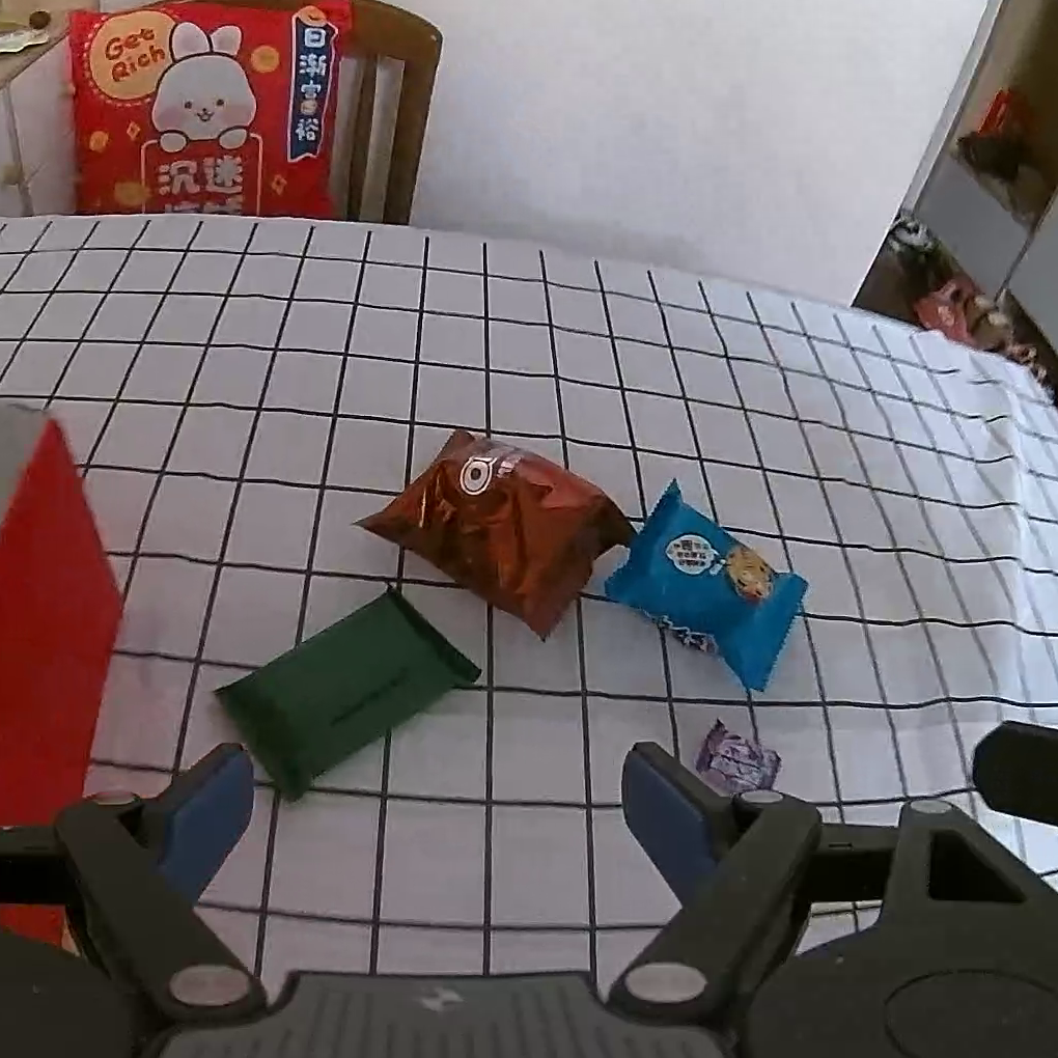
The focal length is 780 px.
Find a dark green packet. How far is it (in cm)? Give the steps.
Position in the image: (323, 701)
Endpoints: (315, 634), (382, 736)
Size in pixels = sqrt((382 - 315)^2 + (736 - 634)^2) = 122 px
Real size: about 4.7 cm
Distance = focal length * real size / size in pixels = 780 * 4.7 / 122 = 30.0 cm
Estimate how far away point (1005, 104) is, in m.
1.920
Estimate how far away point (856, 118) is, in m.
0.932
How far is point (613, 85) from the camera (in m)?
0.928
